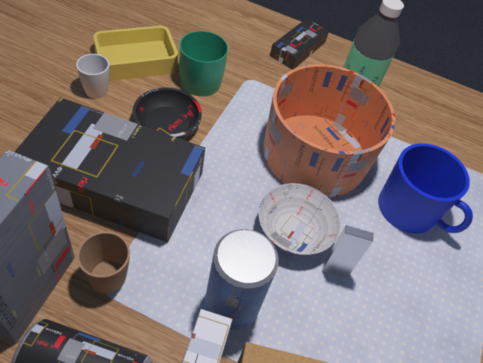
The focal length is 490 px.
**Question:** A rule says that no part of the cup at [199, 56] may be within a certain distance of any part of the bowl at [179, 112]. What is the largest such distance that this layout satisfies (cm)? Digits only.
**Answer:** 2

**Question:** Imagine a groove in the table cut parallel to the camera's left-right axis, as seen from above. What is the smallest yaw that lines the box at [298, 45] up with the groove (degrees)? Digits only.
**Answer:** 52

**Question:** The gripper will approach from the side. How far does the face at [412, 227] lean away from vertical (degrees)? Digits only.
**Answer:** 3

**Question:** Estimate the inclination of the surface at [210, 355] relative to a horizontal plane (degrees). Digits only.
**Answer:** 0

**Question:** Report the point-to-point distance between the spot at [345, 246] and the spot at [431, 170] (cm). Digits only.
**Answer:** 21

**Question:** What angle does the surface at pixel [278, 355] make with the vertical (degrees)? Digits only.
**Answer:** 90

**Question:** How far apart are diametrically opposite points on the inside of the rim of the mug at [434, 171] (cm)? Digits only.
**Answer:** 9

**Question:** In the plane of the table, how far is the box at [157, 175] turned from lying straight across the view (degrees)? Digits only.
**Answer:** 18

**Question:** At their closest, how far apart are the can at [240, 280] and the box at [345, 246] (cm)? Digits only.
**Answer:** 9

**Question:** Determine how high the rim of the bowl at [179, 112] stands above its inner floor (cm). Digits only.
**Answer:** 2

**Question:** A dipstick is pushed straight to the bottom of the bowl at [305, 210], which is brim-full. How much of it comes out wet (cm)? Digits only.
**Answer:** 3

